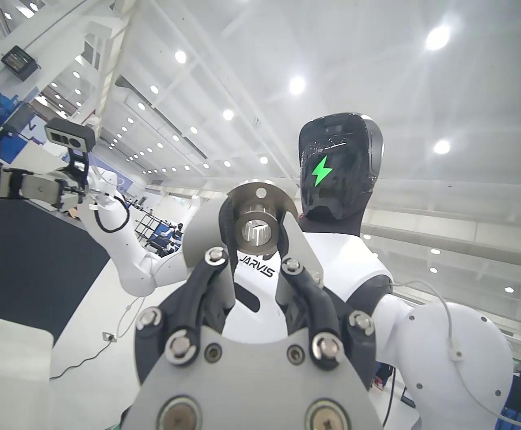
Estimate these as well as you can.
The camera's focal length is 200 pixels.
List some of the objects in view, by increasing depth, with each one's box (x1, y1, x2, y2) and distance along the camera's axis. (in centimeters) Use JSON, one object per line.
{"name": "white humanoid robot", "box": [78, 113, 512, 430], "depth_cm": 25.1}
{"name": "round ceiling light", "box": [426, 26, 450, 50], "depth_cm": 264.0}
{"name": "round ceiling light", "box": [433, 140, 450, 154], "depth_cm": 396.1}
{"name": "round ceiling light", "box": [289, 76, 305, 95], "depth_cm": 421.6}
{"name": "round ceiling light", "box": [175, 50, 186, 64], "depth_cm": 454.9}
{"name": "round ceiling light", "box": [223, 110, 234, 121], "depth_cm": 556.9}

